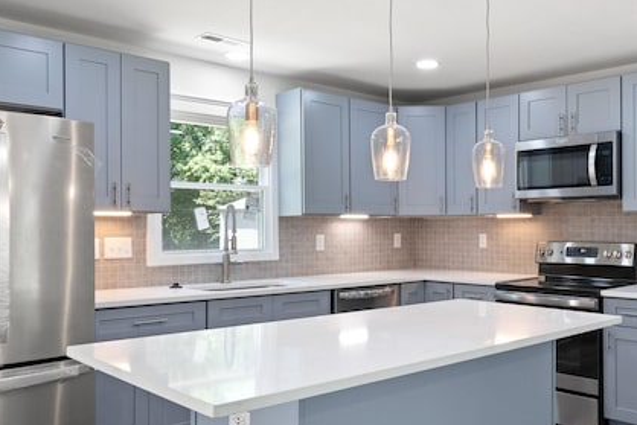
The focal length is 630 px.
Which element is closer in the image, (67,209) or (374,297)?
(67,209)

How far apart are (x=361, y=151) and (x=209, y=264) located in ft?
4.68

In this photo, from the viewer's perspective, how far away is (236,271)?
439cm

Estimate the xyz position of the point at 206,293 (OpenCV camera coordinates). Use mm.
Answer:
(-626, 456, 3617)

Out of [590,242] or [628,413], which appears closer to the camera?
[628,413]

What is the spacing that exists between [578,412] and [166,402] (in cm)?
246

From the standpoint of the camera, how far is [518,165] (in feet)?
14.5

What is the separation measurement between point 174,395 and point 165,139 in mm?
2418

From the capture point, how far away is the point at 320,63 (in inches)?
171

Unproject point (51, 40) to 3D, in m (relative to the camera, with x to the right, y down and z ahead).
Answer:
(-1.33, -0.86, 3.28)

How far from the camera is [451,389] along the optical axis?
2.20 metres

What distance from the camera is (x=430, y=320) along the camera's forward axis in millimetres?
2573

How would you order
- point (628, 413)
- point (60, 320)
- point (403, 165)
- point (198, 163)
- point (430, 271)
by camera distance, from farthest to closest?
point (430, 271) → point (198, 163) → point (628, 413) → point (60, 320) → point (403, 165)

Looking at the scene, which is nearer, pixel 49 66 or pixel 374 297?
pixel 49 66

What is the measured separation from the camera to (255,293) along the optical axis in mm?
3773

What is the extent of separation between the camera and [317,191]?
453 cm

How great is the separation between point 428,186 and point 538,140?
1.00 m

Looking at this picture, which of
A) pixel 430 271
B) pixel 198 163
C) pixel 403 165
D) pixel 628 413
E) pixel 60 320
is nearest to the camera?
pixel 403 165

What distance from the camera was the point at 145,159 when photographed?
12.0ft

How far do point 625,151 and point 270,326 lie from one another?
269 cm

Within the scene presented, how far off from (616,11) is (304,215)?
239 cm

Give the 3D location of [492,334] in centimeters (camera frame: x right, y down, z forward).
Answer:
(63, 44, 223)

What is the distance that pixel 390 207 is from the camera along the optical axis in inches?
195
